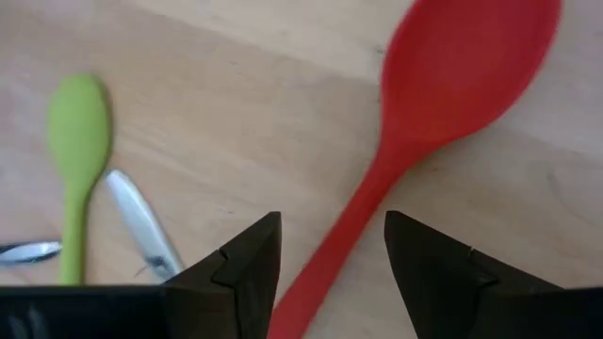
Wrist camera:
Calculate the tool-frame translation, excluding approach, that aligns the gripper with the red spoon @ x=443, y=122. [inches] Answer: 1.6 right; 1.3 up
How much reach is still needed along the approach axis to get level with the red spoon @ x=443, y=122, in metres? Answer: 0.012
